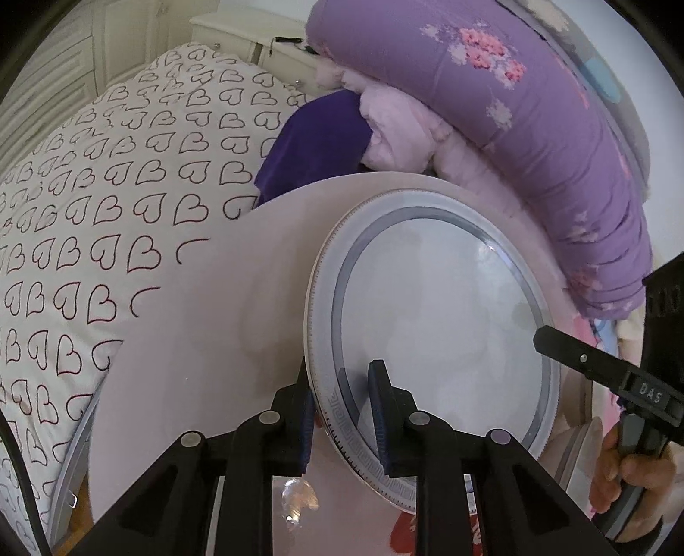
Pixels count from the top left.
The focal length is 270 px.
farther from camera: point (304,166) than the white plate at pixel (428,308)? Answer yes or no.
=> yes
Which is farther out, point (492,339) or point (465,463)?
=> point (492,339)
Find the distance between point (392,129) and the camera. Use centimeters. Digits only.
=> 35.8
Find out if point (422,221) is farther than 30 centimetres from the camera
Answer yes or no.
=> no
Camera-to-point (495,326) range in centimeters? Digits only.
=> 16.3
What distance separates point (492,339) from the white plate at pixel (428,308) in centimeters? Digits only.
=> 5.7
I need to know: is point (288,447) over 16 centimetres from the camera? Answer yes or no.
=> no
